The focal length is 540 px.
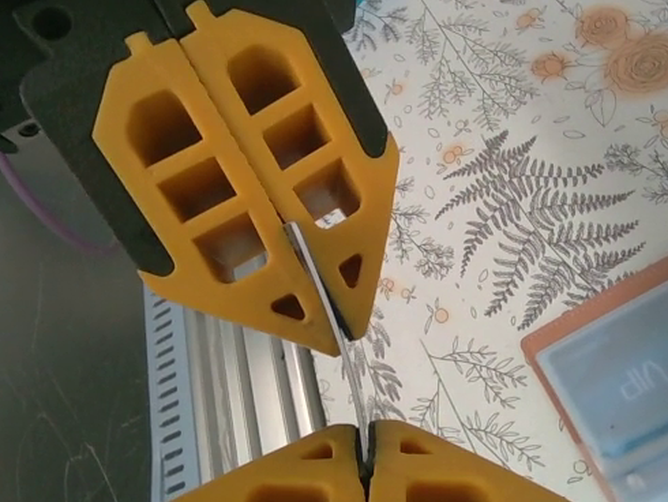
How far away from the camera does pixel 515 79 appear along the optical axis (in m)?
0.344

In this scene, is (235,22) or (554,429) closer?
(235,22)

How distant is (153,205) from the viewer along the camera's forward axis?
90 mm

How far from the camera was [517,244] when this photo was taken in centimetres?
30.2

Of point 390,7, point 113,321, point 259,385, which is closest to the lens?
point 259,385

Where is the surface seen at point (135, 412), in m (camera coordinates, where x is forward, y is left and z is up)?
(0.406, 0.147, -0.120)

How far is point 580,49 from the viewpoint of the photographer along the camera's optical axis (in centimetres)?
32.8

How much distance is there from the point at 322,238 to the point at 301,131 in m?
0.020

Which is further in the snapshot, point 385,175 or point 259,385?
point 259,385

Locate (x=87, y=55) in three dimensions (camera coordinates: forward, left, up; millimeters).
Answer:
(87, 39, 31)

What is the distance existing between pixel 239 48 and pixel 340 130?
2.1cm

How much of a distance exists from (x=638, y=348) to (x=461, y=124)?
0.590 ft

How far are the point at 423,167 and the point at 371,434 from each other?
0.950 feet

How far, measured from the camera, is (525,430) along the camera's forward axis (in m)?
0.263

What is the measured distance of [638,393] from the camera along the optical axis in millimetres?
235

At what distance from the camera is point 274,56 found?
0.306 feet

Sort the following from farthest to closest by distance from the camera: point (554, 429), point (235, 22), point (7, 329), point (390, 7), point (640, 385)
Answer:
point (7, 329) > point (390, 7) > point (554, 429) > point (640, 385) > point (235, 22)

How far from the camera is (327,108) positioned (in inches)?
3.73

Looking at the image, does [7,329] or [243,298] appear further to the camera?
[7,329]

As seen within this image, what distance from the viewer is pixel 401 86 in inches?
15.49

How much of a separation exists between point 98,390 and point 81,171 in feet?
1.302

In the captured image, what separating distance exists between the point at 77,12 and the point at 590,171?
0.279 m

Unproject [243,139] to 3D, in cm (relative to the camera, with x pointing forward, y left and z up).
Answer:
(9.2, 1.5, 1.9)
